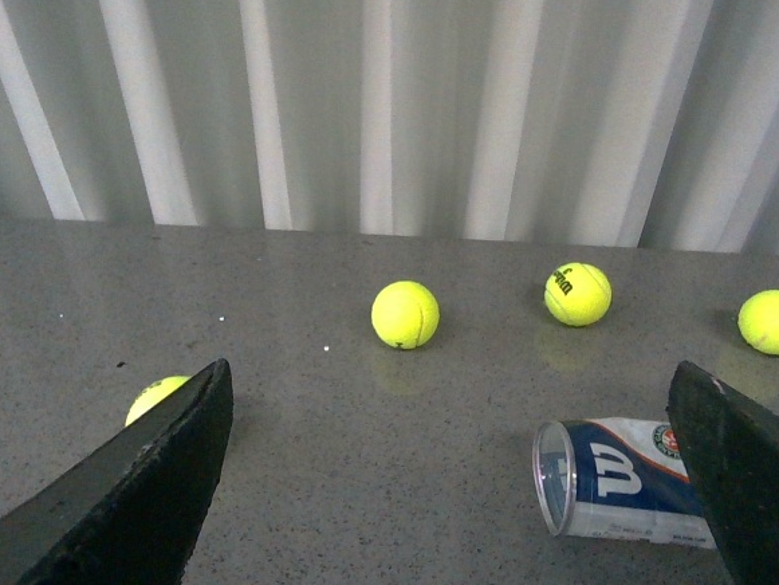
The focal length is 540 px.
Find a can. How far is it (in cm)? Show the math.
Location: (610, 476)
Edge pixels: (620, 539), (631, 418)
Size in the image = sqrt((631 - 620)^2 + (539 - 418)^2) = 121 px
Real size: about 8.1 cm
Distance = focal length * real size / size in the image = 540 * 8.1 / 121 = 36.1 cm
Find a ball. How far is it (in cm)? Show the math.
Location: (778, 322)
Edge pixels: (778, 290), (778, 354)
Size in the image = 354 - 290 = 64 px
Real size: about 6.6 cm
Distance = focal length * real size / size in the image = 540 * 6.6 / 64 = 55.7 cm
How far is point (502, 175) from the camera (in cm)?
69.6
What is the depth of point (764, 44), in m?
0.598
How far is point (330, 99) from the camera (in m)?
0.664
